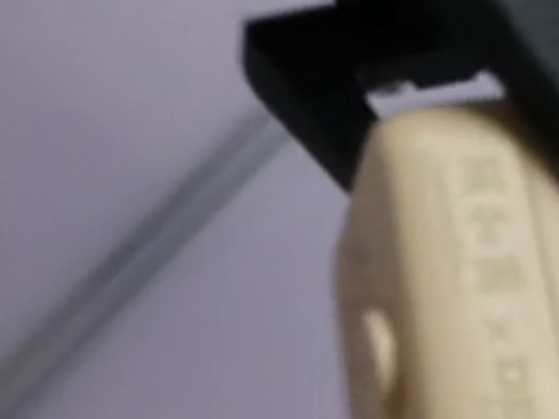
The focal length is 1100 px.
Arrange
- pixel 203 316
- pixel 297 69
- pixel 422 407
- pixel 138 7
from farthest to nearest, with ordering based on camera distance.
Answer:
pixel 203 316, pixel 138 7, pixel 297 69, pixel 422 407

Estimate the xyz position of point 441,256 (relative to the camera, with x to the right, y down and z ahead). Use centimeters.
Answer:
(1.6, 0.5, 10.9)

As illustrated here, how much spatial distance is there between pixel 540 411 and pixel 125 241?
0.753 meters

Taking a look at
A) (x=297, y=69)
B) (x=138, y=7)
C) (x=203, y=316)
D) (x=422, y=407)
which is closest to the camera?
(x=422, y=407)

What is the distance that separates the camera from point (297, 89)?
0.597 feet

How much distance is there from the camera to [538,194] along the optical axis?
0.111 metres

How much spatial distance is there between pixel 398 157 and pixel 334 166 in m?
0.068

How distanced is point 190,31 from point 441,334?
664 mm

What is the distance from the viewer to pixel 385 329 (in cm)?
11.5

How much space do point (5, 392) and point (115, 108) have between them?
25.1 cm

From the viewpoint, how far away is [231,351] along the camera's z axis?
0.787 m

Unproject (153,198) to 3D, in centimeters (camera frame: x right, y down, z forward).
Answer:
(-9.6, -0.8, 83.4)

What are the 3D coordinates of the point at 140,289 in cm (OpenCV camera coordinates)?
(-10.8, 6.2, 84.5)

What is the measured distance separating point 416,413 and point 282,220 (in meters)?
0.702

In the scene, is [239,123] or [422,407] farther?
[239,123]

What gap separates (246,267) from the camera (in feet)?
2.660

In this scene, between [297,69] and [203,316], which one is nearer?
[297,69]

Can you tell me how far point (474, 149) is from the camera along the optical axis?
4.43 inches

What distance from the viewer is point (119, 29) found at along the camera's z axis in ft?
2.336

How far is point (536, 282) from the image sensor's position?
0.355 ft

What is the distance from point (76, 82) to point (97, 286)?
0.188 meters

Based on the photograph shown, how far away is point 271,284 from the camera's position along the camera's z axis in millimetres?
794

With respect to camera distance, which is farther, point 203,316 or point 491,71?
point 203,316
